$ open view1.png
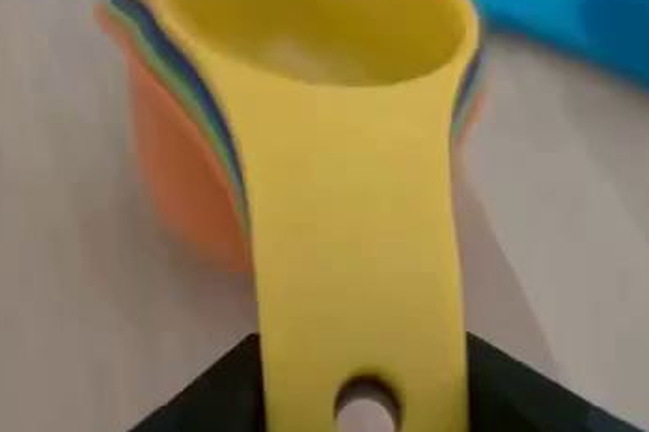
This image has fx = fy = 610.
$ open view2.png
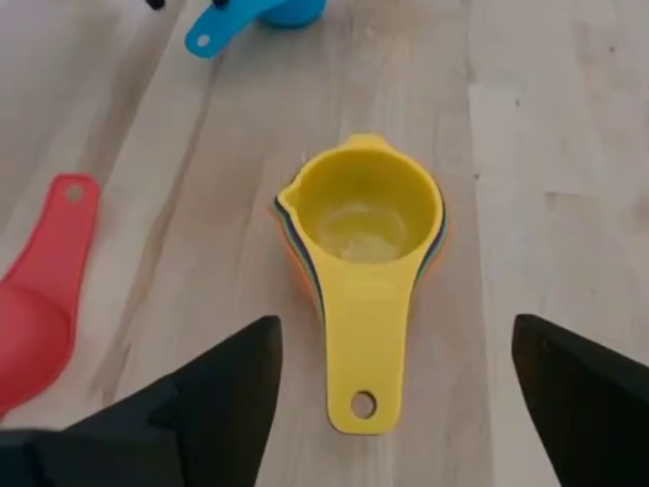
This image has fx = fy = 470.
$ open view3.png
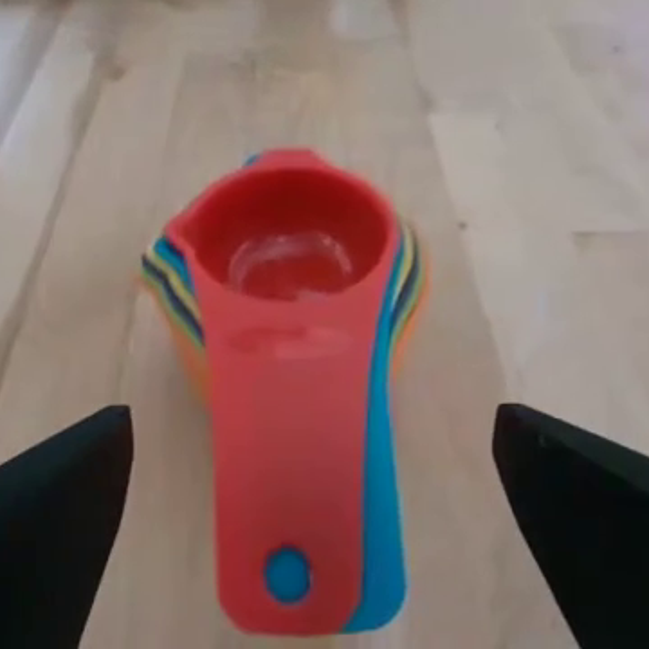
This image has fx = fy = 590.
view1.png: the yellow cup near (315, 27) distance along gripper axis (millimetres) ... 54
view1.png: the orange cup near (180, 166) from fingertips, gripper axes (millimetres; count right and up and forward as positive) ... [-38, +23, +52]
